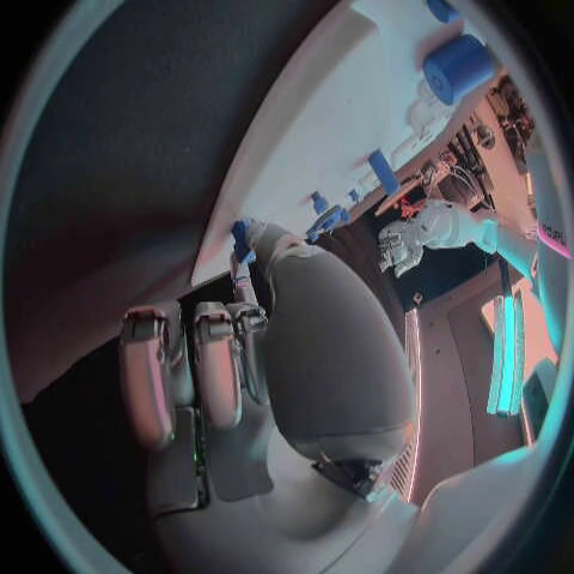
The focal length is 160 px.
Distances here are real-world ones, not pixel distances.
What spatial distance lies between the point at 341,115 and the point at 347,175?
89mm

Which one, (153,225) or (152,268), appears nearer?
(153,225)

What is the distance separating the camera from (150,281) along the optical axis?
0.113 m

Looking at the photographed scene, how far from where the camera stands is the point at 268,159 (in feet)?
0.225

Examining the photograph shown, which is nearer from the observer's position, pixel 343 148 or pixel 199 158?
pixel 199 158

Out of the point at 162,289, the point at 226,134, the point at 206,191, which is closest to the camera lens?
the point at 226,134

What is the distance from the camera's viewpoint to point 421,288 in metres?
2.241

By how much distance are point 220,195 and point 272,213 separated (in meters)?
0.043

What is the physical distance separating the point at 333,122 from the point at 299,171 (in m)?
0.033

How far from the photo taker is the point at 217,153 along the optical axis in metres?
0.068

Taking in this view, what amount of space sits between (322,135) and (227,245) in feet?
0.381

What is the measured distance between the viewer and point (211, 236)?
0.119m

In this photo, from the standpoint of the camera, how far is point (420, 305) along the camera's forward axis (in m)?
2.306

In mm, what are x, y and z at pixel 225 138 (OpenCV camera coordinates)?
(-27, -57, 63)

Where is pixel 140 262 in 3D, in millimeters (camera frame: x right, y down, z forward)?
(-100, -14, 88)

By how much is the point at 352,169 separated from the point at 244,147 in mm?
111

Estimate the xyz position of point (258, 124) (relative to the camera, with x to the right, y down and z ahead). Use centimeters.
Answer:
(-1.1, -6.2, 6.2)

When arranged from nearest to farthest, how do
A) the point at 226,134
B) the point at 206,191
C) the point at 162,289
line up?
the point at 226,134
the point at 206,191
the point at 162,289

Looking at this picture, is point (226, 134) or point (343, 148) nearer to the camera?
point (226, 134)

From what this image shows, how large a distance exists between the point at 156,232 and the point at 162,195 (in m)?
0.025

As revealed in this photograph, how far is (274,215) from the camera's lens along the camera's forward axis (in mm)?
128

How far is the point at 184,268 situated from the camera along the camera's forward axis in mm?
139

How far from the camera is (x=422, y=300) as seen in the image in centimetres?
226.1
